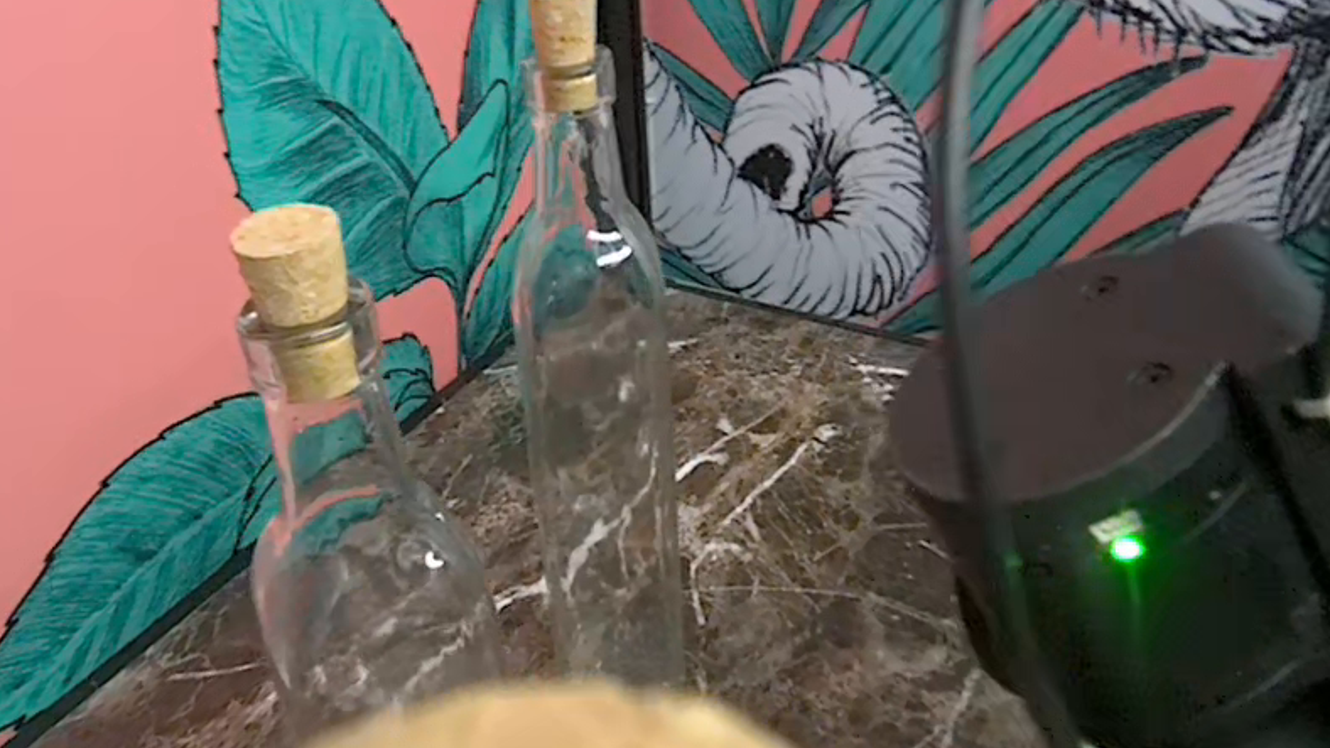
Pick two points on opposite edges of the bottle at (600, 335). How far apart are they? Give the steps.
True size: about 5.3 cm
Endpoints: (516, 341), (665, 332)
Size in the image = sqrt((665 - 516)^2 + (341 - 332)^2) = 149 px
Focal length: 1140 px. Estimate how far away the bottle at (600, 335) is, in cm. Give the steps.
Distance = focal length * true size / size in the image = 1140 * 5.3 / 149 = 40.6 cm
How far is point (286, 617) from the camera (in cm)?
26.4
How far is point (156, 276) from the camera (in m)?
0.557
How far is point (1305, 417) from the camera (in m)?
0.165
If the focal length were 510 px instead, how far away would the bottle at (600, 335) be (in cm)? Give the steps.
Distance = focal length * true size / size in the image = 510 * 5.3 / 149 = 18.1 cm
